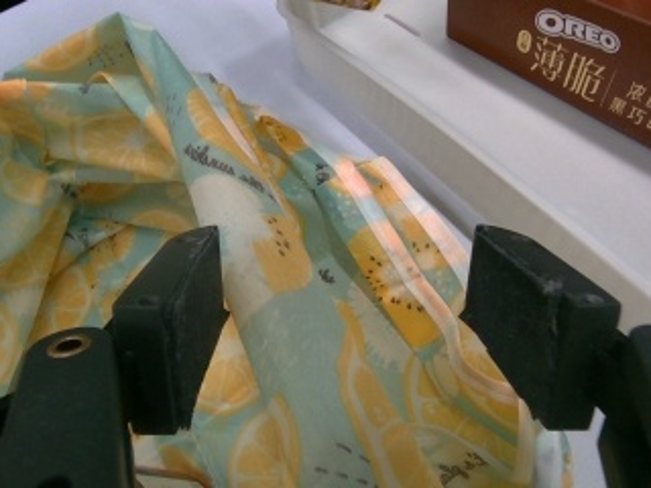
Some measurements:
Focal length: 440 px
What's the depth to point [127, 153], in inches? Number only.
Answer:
7.6
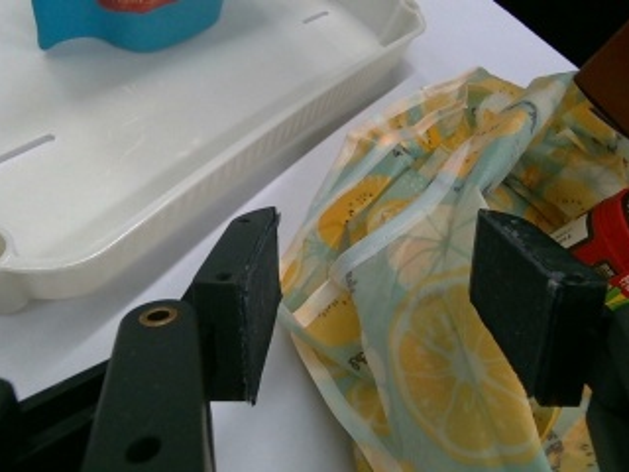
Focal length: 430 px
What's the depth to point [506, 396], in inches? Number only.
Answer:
4.2
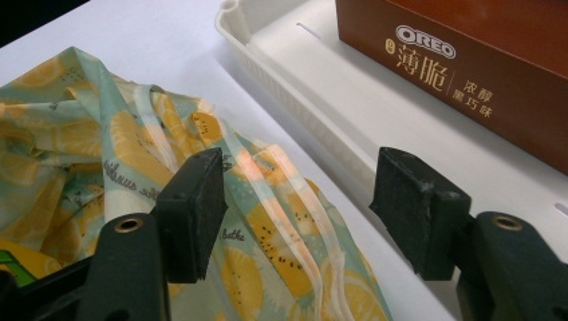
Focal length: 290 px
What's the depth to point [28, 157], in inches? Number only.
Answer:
6.9
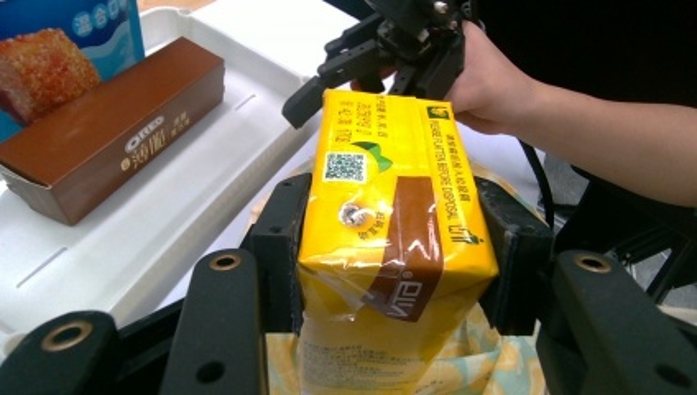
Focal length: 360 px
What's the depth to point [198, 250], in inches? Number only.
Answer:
11.3
